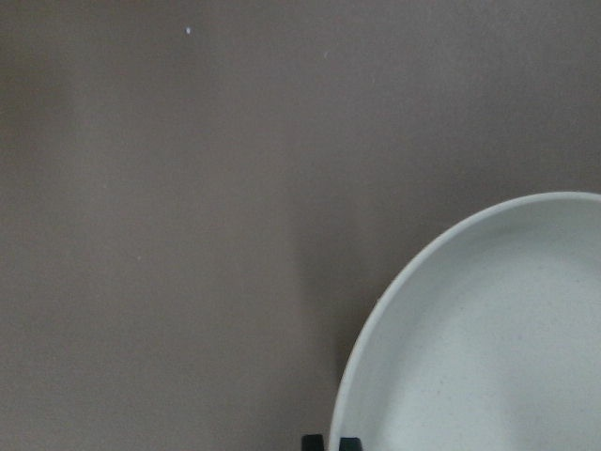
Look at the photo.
The distance between the lens and the point at column 491, row 336 is 189 mm.
The point at column 207, row 323 appears at a camera distance of 181 mm.
The z-distance from the camera to the point at column 597, row 36 is 212 mm.
Along the camera's viewing axis, the point at column 130, row 351 is 176 mm out.
The camera is separated from the point at column 223, row 280 by 183 mm.
The real-world distance between the point at column 141, row 325 and the point at column 223, row 280 is approximately 38 mm.
Along the camera's viewing axis, the point at column 141, row 325 is 178 mm out.
The distance from the camera to the point at column 364, row 392 is 177 mm.
